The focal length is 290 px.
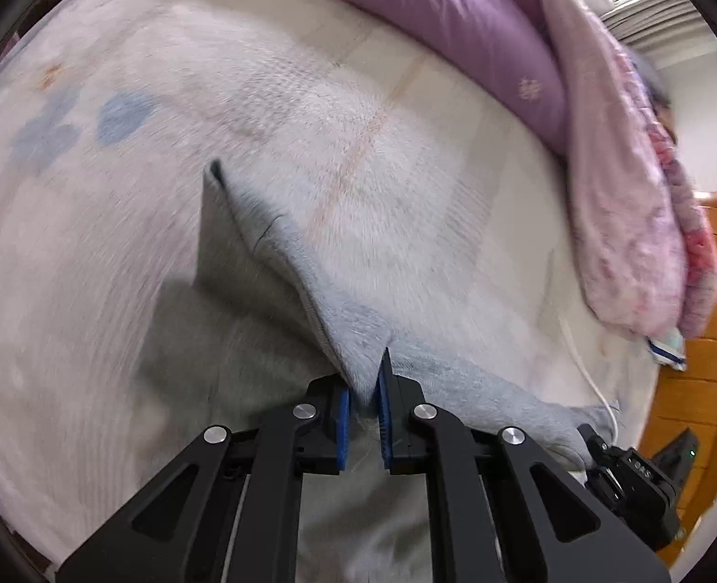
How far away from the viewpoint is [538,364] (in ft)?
0.873

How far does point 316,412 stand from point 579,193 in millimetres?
392

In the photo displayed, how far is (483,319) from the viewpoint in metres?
0.229

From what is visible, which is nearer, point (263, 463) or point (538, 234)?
point (263, 463)

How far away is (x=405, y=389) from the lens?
9.1 cm

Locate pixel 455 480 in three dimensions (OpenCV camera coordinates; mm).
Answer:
(21, 42, 52)

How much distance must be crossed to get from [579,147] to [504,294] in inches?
9.07

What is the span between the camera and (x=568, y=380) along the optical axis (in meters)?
0.305

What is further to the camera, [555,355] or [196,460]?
[555,355]

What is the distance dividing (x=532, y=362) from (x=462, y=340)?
0.378 ft

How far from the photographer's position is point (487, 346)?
0.753 ft

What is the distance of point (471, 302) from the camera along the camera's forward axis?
22.4 cm

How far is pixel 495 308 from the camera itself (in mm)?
236

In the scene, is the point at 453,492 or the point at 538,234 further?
the point at 538,234

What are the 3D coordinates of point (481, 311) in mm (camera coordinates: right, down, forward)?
(103, 17, 228)

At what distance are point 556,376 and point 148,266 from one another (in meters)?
0.417

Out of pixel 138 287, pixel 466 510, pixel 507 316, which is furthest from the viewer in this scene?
pixel 507 316

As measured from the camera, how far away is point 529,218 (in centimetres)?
26.4

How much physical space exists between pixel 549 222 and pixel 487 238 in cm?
12.4

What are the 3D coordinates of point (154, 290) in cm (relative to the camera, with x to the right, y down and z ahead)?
(-12.1, 0.0, 14.1)

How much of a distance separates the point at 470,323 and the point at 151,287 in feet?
0.757

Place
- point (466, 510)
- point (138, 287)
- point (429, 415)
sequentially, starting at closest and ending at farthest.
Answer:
point (466, 510)
point (429, 415)
point (138, 287)

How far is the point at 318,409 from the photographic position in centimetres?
8.1
